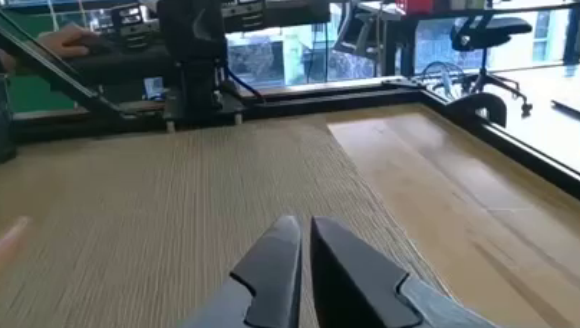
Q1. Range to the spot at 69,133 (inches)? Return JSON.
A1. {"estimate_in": 29}

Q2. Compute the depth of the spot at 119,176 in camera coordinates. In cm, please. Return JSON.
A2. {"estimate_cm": 59}

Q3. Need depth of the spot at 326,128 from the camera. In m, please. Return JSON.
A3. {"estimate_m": 0.72}

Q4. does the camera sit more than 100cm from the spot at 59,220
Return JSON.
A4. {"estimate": false}

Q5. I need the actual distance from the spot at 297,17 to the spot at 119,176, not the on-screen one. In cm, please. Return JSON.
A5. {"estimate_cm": 73}

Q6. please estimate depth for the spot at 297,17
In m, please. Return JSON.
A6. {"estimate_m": 1.16}

